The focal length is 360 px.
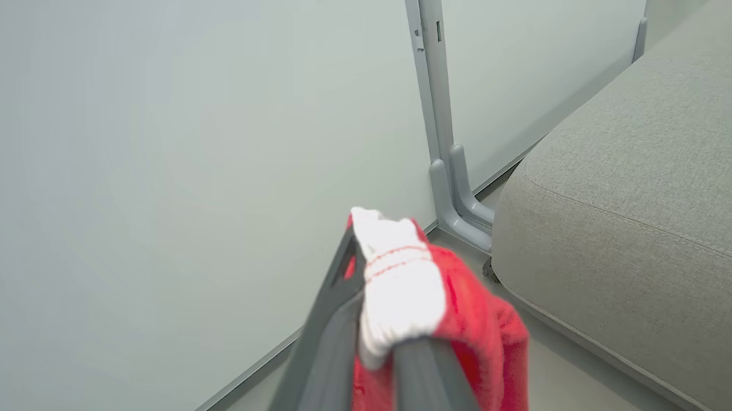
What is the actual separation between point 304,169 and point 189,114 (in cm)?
18.9

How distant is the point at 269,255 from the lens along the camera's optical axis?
59.6 cm

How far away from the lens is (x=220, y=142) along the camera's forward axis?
481 millimetres

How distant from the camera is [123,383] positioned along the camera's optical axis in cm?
51.1

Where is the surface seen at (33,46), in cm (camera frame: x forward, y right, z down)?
(32.9, -32.2, -15.6)

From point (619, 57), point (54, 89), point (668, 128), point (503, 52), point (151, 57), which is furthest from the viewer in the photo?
point (619, 57)

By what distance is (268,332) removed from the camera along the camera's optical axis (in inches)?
25.73

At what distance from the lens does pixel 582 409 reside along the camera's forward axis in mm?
543

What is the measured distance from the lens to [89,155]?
393 mm

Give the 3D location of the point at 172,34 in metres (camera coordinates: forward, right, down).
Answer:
(0.401, -0.221, -0.196)

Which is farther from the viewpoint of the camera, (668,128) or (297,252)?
(297,252)

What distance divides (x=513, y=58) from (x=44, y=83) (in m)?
0.831

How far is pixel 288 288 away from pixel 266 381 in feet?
0.724

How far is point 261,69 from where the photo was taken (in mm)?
480

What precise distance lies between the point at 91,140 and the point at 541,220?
57.2cm

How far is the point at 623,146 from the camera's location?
0.479 m

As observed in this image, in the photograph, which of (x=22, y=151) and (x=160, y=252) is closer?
(x=22, y=151)

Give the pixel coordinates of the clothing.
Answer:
[472,313]
